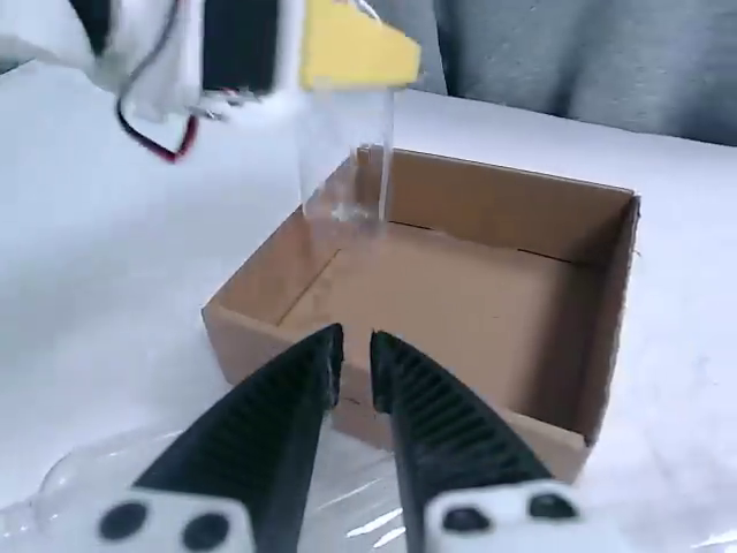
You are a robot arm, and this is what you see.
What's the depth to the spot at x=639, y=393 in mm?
241
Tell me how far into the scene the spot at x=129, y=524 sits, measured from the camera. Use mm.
71
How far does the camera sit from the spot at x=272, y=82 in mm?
136
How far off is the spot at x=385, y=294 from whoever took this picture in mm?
295
